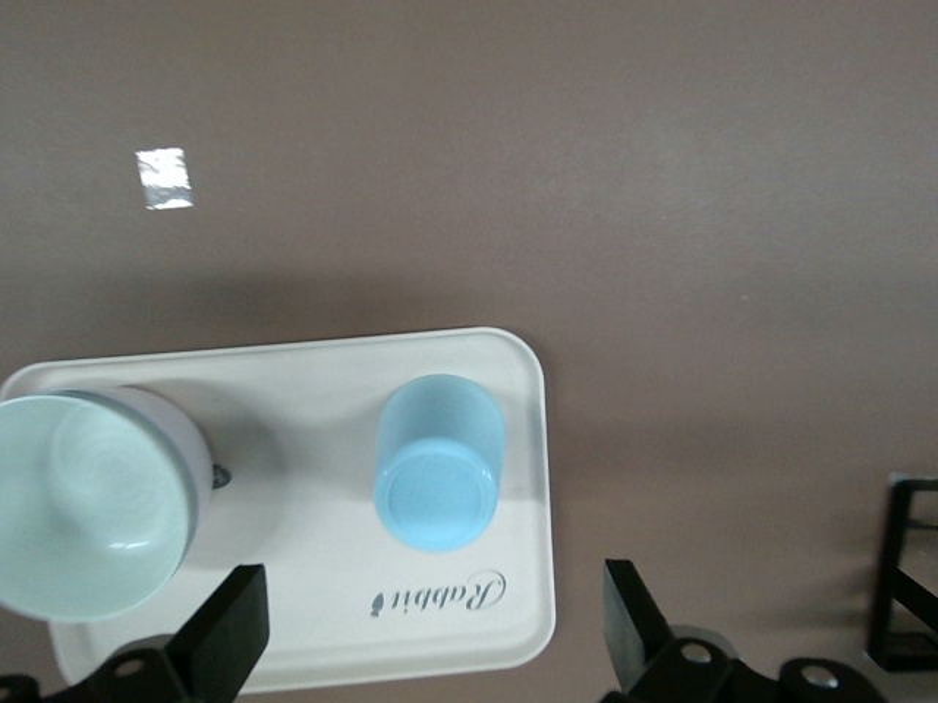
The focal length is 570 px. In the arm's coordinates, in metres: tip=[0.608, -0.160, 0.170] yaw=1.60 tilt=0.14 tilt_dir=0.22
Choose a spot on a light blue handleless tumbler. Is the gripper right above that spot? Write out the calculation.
Light blue handleless tumbler: pixel (438, 465)
Where the gripper would land: (444, 454)
Offset right in the image ~ -0.002 m
Offset up in the image ~ -0.005 m
Image right, in the arm's axes = (cos(yaw), sin(yaw)) = (cos(1.60), sin(1.60)) = (-0.029, 1.000)
Image up, in the arm's axes = (-sin(yaw), cos(yaw)) = (-1.000, -0.029)
Move = offset right * image right + offset up * image up = -0.002 * (-0.029, 1.000) + (-0.005) * (-1.000, -0.029) = (0.005, -0.002) m
Goal = tip + move = (0.608, -0.160) + (0.005, -0.002) = (0.613, -0.162) m
Distance to move = sqrt(0.005**2 + (-0.002)**2) = 0.005 m
Lined up (within 0.02 m)? 0.005 < 0.02, so yes
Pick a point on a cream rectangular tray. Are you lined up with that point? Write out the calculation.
Cream rectangular tray: pixel (337, 368)
Where the gripper would land: (444, 454)
Offset right in the image ~ -0.062 m
Offset up in the image ~ 0.020 m
Image right, in the arm's axes = (cos(yaw), sin(yaw)) = (cos(1.60), sin(1.60)) = (-0.029, 1.000)
Image up, in the arm's axes = (-sin(yaw), cos(yaw)) = (-1.000, -0.029)
Move = offset right * image right + offset up * image up = -0.062 * (-0.029, 1.000) + 0.020 * (-1.000, -0.029) = (-0.018, -0.063) m
Goal = tip + move = (0.608, -0.160) + (-0.018, -0.063) = (0.590, -0.223) m
Distance to move = sqrt((-0.018)**2 + (-0.063)**2) = 0.066 m
Lined up (within 0.02 m)? 0.066 >= 0.02, so no
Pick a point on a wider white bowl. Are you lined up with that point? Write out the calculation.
Wider white bowl: pixel (82, 504)
Where the gripper would land: (444, 454)
Offset right in the image ~ -0.210 m
Offset up in the image ~ -0.051 m
Image right, in the arm's axes = (cos(yaw), sin(yaw)) = (cos(1.60), sin(1.60)) = (-0.029, 1.000)
Image up, in the arm's axes = (-sin(yaw), cos(yaw)) = (-1.000, -0.029)
Move = offset right * image right + offset up * image up = -0.210 * (-0.029, 1.000) + (-0.051) * (-1.000, -0.029) = (0.057, -0.209) m
Goal = tip + move = (0.608, -0.160) + (0.057, -0.209) = (0.665, -0.369) m
Distance to move = sqrt(0.057**2 + (-0.209)**2) = 0.217 m
Lined up (within 0.02 m)? 0.217 >= 0.02, so no
